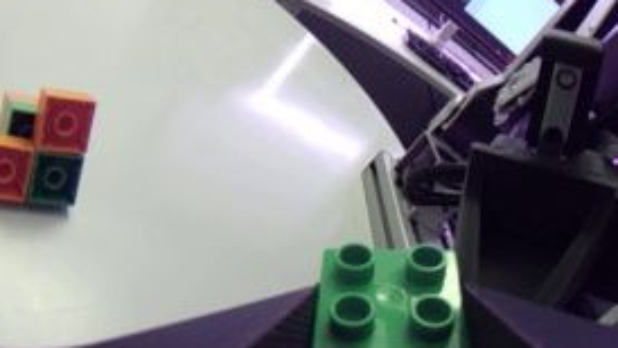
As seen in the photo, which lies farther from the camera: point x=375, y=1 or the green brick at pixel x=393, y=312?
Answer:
point x=375, y=1
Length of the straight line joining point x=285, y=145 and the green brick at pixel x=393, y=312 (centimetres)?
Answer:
43.5 cm
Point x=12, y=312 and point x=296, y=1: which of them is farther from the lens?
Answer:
point x=296, y=1
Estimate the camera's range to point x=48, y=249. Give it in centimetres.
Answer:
25.9 cm
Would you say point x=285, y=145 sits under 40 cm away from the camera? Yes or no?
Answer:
no
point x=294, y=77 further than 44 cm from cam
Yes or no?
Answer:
yes
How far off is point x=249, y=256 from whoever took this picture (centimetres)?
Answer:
36.7 cm
